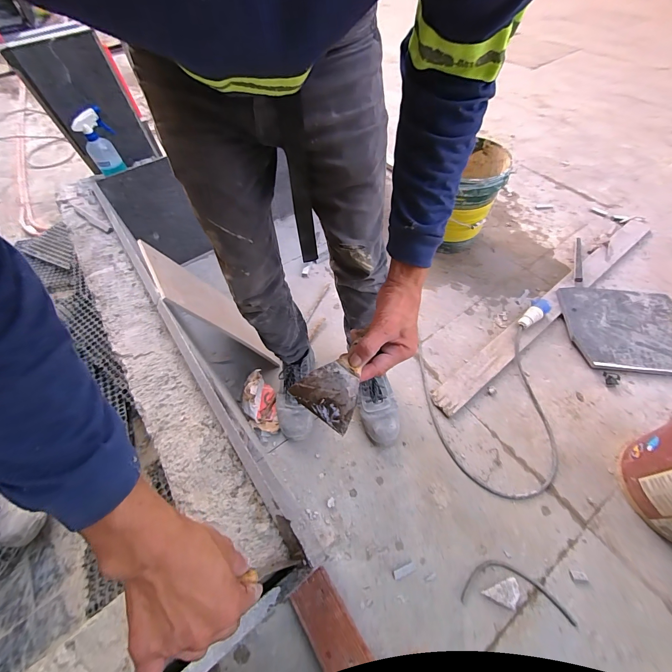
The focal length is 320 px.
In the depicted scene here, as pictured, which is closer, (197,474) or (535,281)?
(197,474)

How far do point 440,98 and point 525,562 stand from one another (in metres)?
0.930

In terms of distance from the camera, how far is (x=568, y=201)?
1522mm

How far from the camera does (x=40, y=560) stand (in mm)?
974

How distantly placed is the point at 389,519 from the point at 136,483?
2.282 ft

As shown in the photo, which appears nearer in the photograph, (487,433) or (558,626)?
(558,626)

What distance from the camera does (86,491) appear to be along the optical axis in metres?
0.241

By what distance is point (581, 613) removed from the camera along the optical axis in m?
0.692

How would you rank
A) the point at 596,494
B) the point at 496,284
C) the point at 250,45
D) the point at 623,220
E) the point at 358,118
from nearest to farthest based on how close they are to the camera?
the point at 250,45 → the point at 358,118 → the point at 596,494 → the point at 496,284 → the point at 623,220

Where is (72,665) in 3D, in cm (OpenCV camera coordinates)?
(-33.2, 41.4, 41.7)

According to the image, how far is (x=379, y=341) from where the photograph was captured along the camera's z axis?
374mm

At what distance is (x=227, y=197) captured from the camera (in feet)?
1.595

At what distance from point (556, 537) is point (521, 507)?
0.286 feet

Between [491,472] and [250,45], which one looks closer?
[250,45]

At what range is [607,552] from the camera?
0.753m

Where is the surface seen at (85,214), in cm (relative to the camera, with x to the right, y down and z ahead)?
(-73.7, -35.8, 93.5)

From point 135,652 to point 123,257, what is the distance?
819 millimetres

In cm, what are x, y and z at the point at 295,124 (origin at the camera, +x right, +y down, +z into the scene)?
(-5.7, -29.6, 44.0)

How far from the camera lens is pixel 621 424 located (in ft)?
3.001

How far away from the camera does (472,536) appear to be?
0.776m

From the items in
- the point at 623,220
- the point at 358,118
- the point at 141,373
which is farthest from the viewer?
the point at 623,220

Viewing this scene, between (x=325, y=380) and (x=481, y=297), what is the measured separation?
1.014m

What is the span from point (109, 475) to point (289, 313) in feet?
1.699
